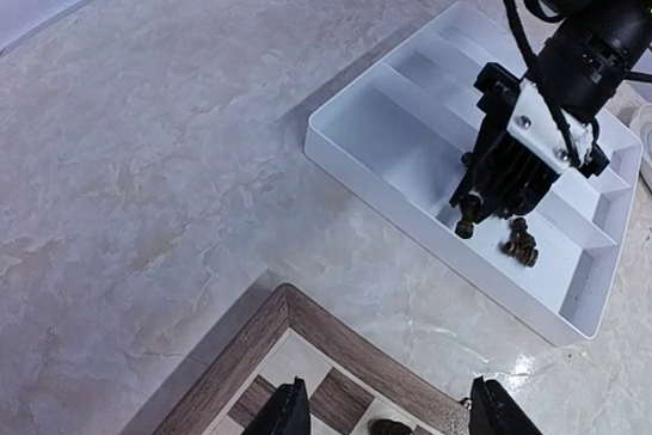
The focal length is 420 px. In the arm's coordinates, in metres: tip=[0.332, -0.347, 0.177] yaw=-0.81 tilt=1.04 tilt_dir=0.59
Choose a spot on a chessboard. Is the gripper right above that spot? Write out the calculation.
Chessboard: pixel (356, 387)
Where the gripper would land: (316, 416)
Gap right in the image ~ 0.023 m
Gap up in the image ~ 0.017 m
Image right, in the arm's axes = (cos(yaw), sin(yaw)) = (cos(-0.81), sin(-0.81)) = (0.689, -0.724)
Image up, in the arm's axes = (-sin(yaw), cos(yaw)) = (0.724, 0.689)
Move = gap right * image right + gap up * image up = 0.023 * (0.689, -0.724) + 0.017 * (0.724, 0.689) = (0.028, -0.005) m
Goal = tip + move = (0.332, -0.347) + (0.028, -0.005) = (0.360, -0.352) m
Length of the move = sqrt(0.028**2 + (-0.005)**2) = 0.028 m
Lined up (within 0.02 m)? 0.028 >= 0.02, so no
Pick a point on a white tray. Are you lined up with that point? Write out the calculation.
White tray: pixel (394, 134)
Where the gripper would land: (316, 416)
Gap right in the image ~ 0.056 m
Gap up in the image ~ 0.223 m
Image right, in the arm's axes = (cos(yaw), sin(yaw)) = (cos(-0.81), sin(-0.81)) = (0.689, -0.724)
Image up, in the arm's axes = (-sin(yaw), cos(yaw)) = (0.724, 0.689)
Move = gap right * image right + gap up * image up = 0.056 * (0.689, -0.724) + 0.223 * (0.724, 0.689) = (0.200, 0.113) m
Goal = tip + move = (0.332, -0.347) + (0.200, 0.113) = (0.532, -0.234) m
Length of the move = sqrt(0.200**2 + 0.113**2) = 0.230 m
Lined up (within 0.02 m)? 0.230 >= 0.02, so no
